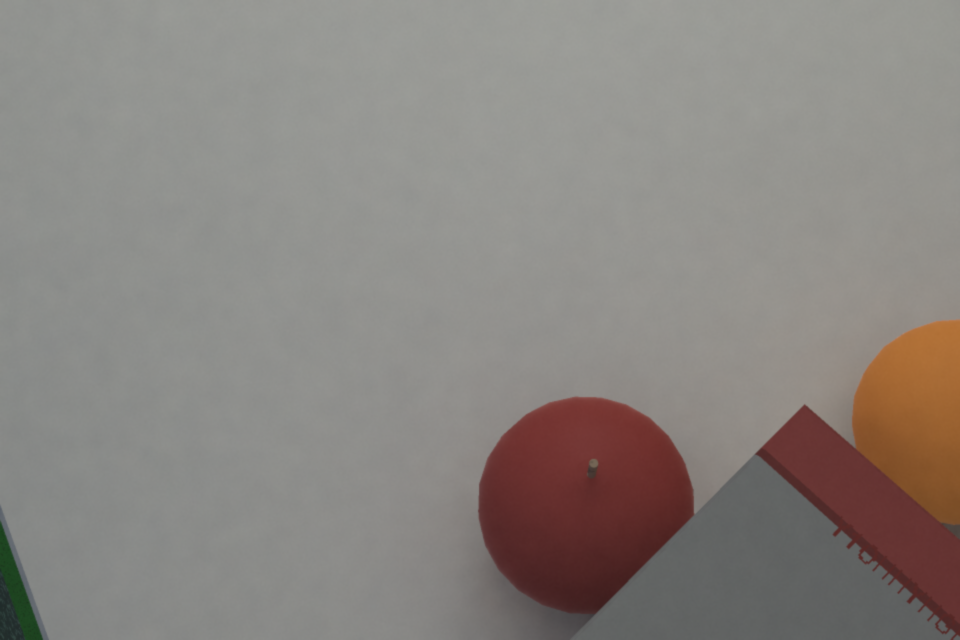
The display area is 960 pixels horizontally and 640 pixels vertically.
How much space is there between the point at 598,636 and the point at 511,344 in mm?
259

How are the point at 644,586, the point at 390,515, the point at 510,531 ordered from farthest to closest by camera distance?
the point at 390,515 → the point at 510,531 → the point at 644,586

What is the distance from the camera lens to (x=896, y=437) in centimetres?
41.4

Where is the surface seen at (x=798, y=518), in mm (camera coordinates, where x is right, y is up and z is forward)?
(52, -33, 229)

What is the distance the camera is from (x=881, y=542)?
22.7 centimetres

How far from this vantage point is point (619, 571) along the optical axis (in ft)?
1.30

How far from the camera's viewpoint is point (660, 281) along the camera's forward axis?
48.6cm

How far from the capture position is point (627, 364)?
1.554ft

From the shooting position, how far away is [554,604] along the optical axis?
16.09 inches

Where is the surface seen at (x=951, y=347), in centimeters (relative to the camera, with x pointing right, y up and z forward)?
(14.1, -0.8, 41.5)

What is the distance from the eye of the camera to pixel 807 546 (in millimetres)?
227

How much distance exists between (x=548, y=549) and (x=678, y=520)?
0.130ft

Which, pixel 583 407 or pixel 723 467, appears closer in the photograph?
pixel 583 407

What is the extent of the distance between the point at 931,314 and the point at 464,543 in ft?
0.59

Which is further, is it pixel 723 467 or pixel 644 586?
pixel 723 467

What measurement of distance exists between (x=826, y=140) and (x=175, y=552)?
0.894 ft

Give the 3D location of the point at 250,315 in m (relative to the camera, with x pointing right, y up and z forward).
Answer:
(-0.080, 0.002, 0.483)

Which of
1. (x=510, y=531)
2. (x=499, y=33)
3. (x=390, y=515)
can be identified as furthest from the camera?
(x=499, y=33)

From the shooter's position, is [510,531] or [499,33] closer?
[510,531]

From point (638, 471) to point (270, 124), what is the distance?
20.6 cm

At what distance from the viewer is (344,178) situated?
505 mm

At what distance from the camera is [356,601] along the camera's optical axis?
442 millimetres

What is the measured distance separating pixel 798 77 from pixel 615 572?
22.1cm
